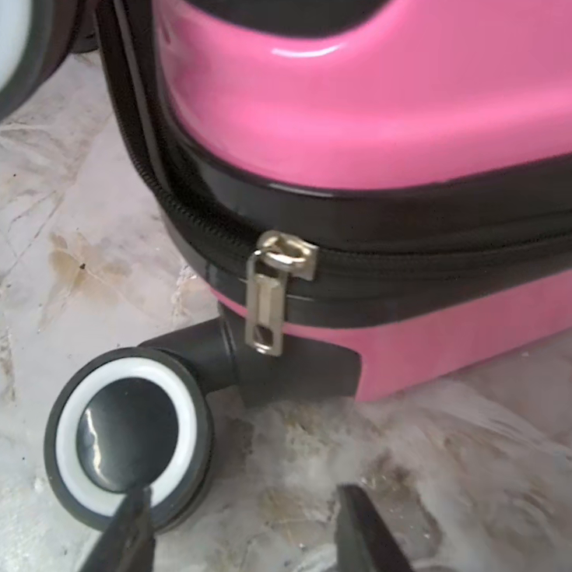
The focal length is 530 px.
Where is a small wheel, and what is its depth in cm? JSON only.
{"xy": [127, 422], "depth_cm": 17.2}
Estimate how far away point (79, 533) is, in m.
0.20
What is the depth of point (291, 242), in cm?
12.1
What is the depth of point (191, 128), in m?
0.12
